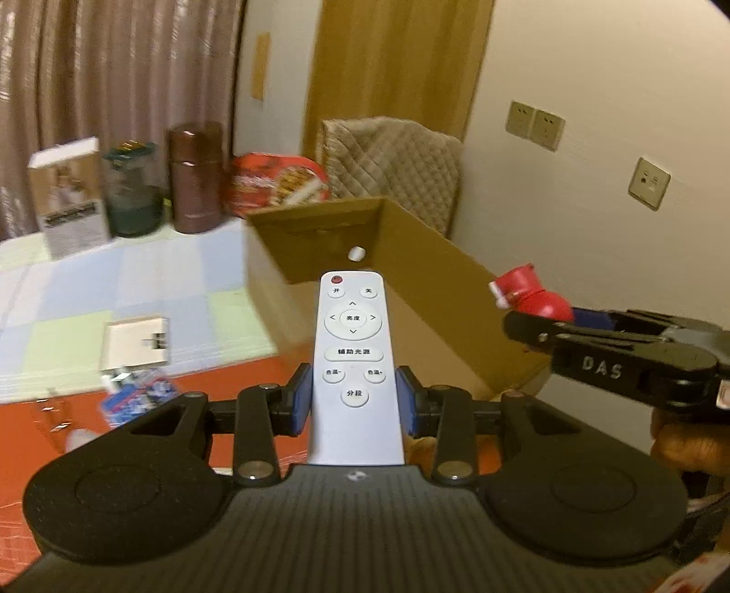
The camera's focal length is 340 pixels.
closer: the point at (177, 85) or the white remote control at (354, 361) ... the white remote control at (354, 361)
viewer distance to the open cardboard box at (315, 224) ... 45.1 cm
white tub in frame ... no
